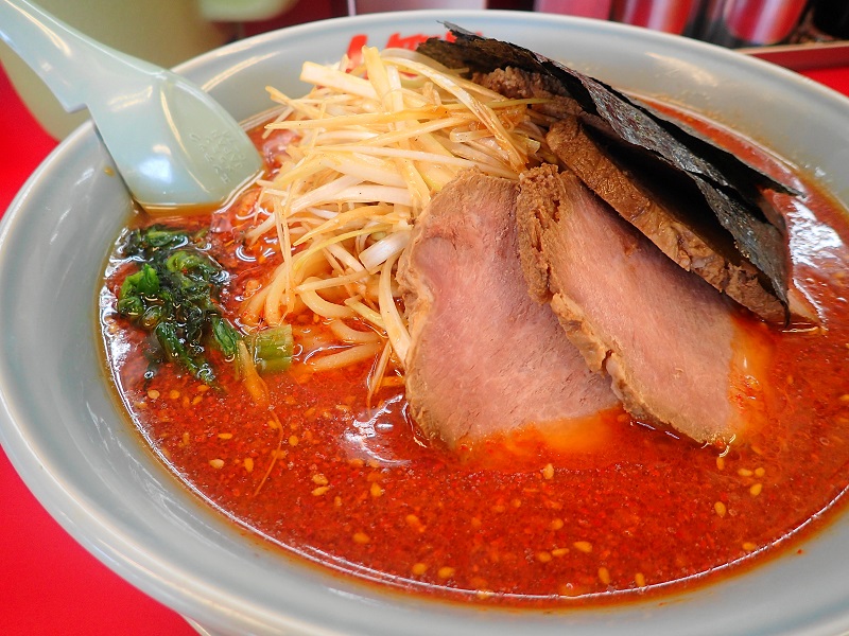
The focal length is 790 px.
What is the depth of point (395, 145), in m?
0.214
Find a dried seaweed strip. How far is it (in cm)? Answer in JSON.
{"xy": [654, 138], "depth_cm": 18.1}
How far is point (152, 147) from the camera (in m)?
0.235
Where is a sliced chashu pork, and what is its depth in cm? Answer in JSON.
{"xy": [485, 327], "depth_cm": 18.7}
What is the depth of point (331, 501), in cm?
17.2
